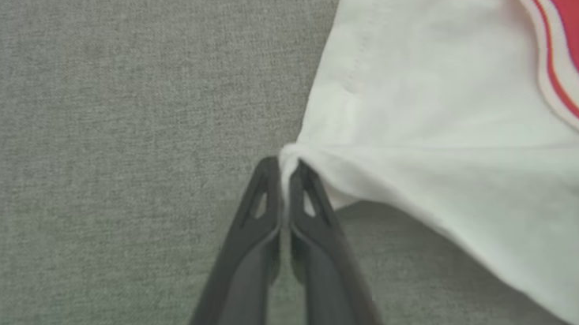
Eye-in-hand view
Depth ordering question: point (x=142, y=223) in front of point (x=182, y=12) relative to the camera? Yes
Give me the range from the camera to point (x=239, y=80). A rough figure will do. About 14 cm from the camera.
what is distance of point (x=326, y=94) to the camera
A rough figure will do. About 14 cm from the camera.
